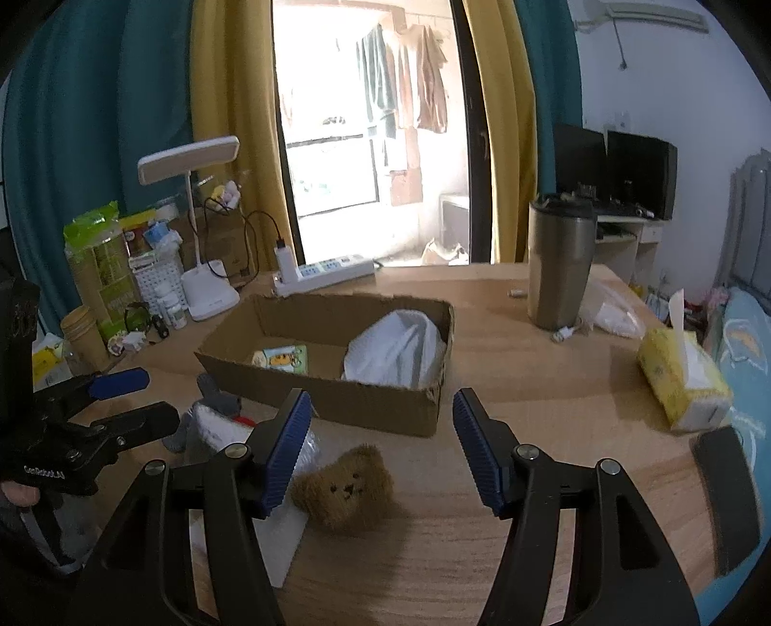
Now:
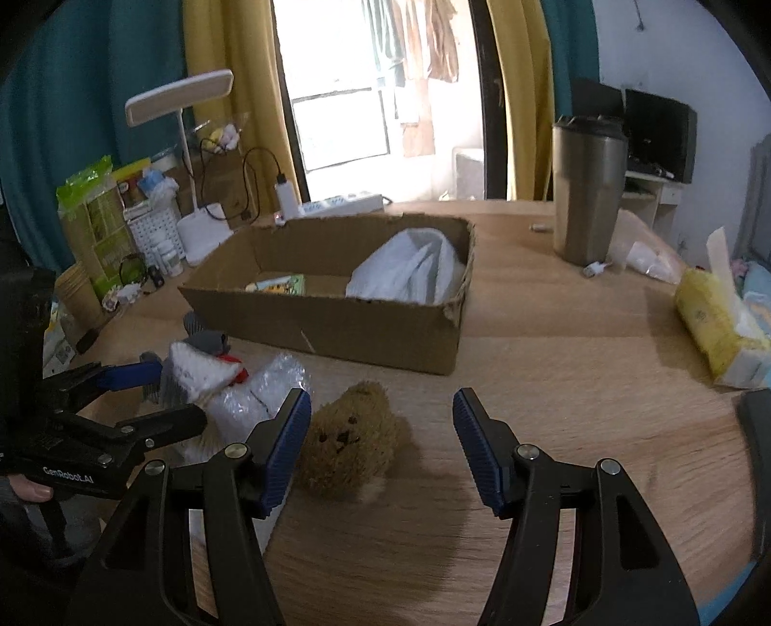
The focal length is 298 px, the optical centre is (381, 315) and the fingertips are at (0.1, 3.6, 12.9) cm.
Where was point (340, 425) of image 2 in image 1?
[346, 479]
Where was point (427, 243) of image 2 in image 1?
[414, 324]
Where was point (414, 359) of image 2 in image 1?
[402, 426]
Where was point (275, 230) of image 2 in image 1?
[279, 301]
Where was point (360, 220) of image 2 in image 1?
[356, 299]
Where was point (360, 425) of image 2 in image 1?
[361, 480]
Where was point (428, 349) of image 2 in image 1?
[414, 419]
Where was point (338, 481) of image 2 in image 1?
[346, 522]
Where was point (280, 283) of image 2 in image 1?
[286, 353]
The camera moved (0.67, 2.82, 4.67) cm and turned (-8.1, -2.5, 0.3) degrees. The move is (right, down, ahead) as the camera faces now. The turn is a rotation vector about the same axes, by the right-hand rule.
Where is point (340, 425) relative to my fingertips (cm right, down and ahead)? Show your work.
Same point in image 1: (346, 479)
Lens distortion: too large to triangulate
Estimated depth ≈ 14.8 cm
Right of the camera ≈ -2.1 cm
Down from the camera ≈ 5.8 cm
Offset = (right, down, depth) - fingertips = (-2.1, 5.8, 14.8) - (0.1, 3.6, 12.9) = (-2.2, 2.2, 1.9) cm
If I closed now, would that point be between the fingertips? no
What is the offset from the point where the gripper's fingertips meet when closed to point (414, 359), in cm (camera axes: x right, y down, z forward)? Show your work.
Same point in image 1: (402, 426)
Lens distortion: too large to triangulate
Estimated depth ≈ 19.7 cm
Right of the camera = (x - centre x) · depth / focal length = (414 - 381) · 19.7 / 298 = 2.2 cm
Down from the camera = (y - centre y) · depth / focal length = (359 - 315) · 19.7 / 298 = 2.9 cm
Offset = (right, down, depth) - fingertips = (2.2, 2.9, 19.7) - (0.1, 3.6, 12.9) = (2.1, -0.7, 6.8) cm
If I closed now, would that point be between the fingertips? no
